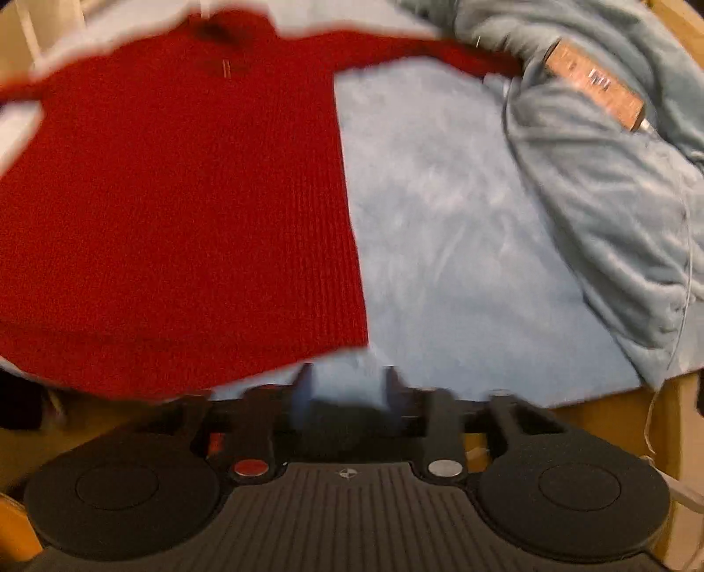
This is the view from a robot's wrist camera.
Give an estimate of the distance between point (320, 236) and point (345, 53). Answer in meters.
approximately 0.325 meters
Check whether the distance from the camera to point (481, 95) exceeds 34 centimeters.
yes
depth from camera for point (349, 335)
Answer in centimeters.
approximately 25.0 centimeters
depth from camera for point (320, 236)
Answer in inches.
approximately 11.0 inches
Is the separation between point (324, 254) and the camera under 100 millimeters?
no
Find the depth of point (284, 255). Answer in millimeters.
approximately 263 millimeters
